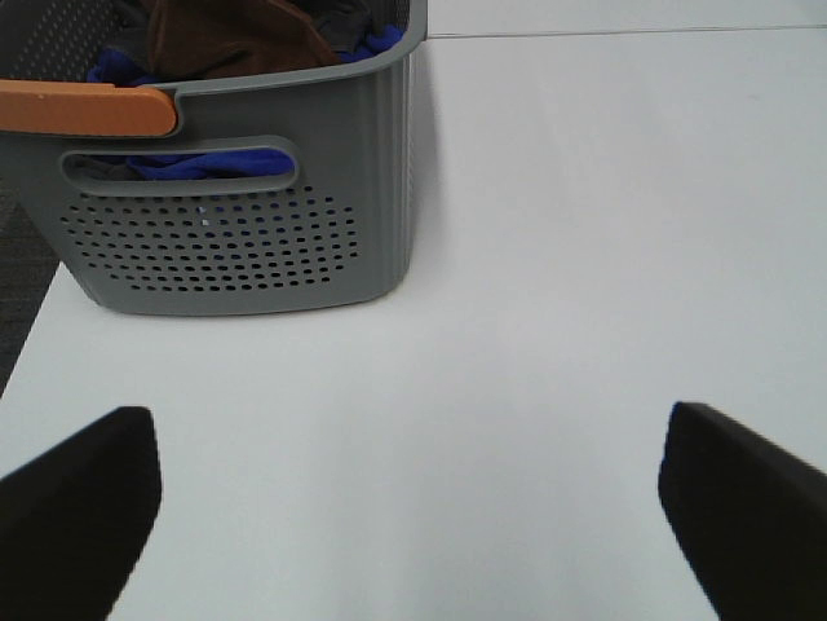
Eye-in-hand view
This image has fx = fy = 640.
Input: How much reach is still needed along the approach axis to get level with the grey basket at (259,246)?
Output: 0.269 m
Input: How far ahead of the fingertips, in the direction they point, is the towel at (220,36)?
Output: 0.416 m
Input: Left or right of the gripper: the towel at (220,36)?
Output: left
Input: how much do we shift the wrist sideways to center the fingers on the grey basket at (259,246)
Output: 0.088 m left
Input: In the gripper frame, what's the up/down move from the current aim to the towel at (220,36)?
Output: 0.073 m up
